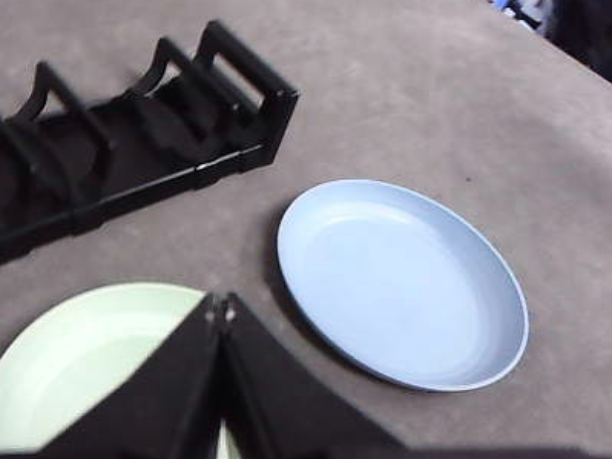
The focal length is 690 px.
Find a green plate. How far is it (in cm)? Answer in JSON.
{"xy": [94, 367], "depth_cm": 43.4}
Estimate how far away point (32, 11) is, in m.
0.71
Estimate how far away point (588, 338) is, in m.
0.57
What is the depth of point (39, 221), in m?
0.49
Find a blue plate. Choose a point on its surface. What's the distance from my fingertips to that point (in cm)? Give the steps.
Where the fingertips would meet: pixel (219, 316), depth ~ 13.3 cm
Blue plate: pixel (401, 284), depth ~ 55.7 cm
Ahead = object depth - fingertip depth = 55.7 - 13.3 = 42.4 cm
Right of the fingertips ~ 14.4 cm
Down from the fingertips ~ 6.0 cm
Total distance = sqrt(ahead**2 + right**2 + down**2) = sqrt(42.4**2 + 14.4**2 + 6.0**2) = 45.2 cm
